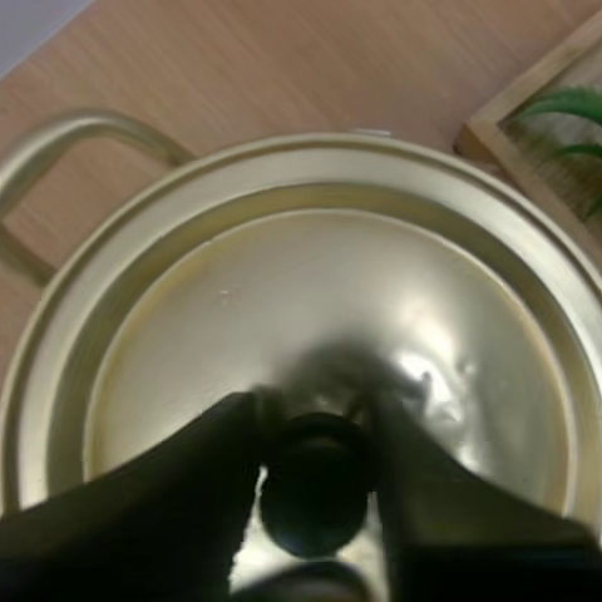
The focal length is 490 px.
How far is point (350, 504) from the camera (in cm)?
11.0
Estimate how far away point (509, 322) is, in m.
0.129
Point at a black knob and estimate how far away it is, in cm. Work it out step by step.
Position in the image: (315, 491)
Edge pixels: (267, 470), (366, 500)
Span in the image = √((366 - 267)² + (500 - 470)²) = 103 px
Physical span ≈ 2.3 cm
Distance = focal length · physical span / span in the image = 490 · 2.3 / 103 = 10.9 cm
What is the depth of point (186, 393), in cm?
13.1
